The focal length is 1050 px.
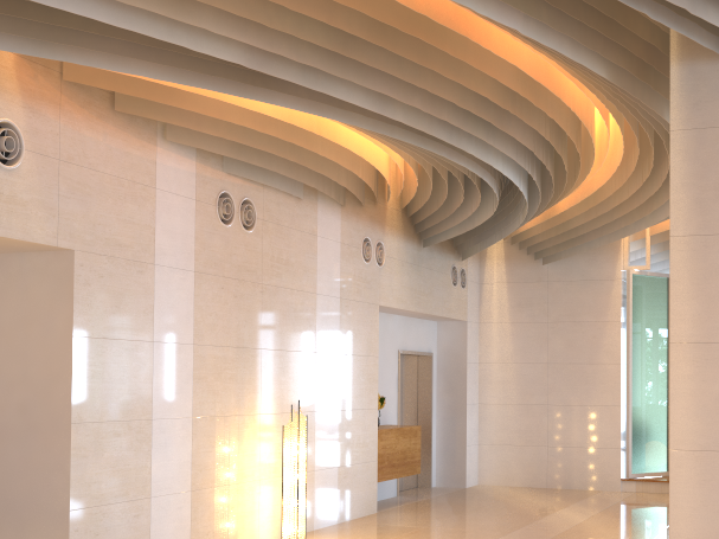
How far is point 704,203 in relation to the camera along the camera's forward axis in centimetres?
609

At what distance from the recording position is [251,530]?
10.1 meters

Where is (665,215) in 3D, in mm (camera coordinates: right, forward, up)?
(3433, 11784, 609)

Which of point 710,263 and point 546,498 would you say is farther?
point 546,498

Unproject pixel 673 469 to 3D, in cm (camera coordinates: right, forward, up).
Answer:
(183, 600, -116)

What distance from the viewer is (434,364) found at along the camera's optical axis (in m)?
16.4

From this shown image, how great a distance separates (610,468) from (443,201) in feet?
19.2

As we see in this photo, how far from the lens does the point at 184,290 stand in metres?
9.28

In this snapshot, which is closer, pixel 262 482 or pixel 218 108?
pixel 218 108

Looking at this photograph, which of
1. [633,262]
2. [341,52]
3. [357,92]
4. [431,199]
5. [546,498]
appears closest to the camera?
[341,52]

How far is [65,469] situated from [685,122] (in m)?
5.01

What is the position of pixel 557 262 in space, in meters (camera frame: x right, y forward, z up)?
(3.11, 16.47, 0.11)

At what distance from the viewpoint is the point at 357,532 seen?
11.2 meters

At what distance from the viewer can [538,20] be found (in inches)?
230

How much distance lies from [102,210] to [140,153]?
0.72m

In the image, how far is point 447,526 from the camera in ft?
38.4

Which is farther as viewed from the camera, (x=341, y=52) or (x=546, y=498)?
(x=546, y=498)

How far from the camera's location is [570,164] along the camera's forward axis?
473 inches

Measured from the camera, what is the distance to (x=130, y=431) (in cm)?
849

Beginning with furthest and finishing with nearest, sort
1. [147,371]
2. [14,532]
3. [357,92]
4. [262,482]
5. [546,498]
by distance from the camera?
1. [546,498]
2. [262,482]
3. [147,371]
4. [14,532]
5. [357,92]

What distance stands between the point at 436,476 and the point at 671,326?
34.9ft

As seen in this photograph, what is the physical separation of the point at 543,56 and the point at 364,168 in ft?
13.4

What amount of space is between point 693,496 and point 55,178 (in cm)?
497
